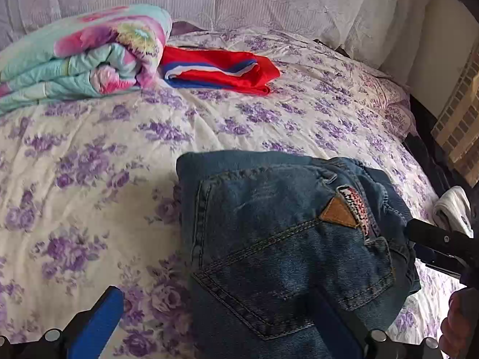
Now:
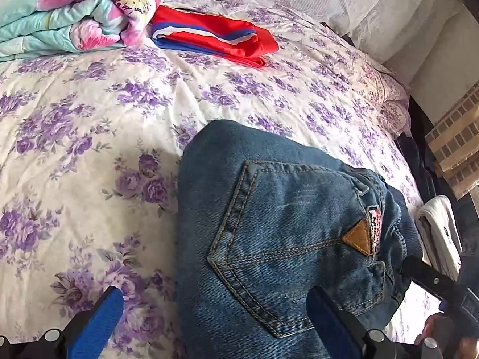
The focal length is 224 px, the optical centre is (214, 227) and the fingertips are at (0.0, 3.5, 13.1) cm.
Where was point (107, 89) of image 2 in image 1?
[134, 129]
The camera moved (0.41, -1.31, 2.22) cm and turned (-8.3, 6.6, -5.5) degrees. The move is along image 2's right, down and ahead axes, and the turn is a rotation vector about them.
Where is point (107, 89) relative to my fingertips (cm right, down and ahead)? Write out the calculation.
In image 1: (134, 129)
Lens distortion: too large to triangulate
Depth: about 17.0 cm
Right of the camera: about -10.5 cm
Down from the camera: about -13.5 cm
From the fingertips = (right, down, depth) - fingertips = (-10.5, -13.5, 17.0) - (0.0, 3.5, 13.1) = (-10.5, -17.0, 3.9) cm
Would closing now pinch that exact spot? no
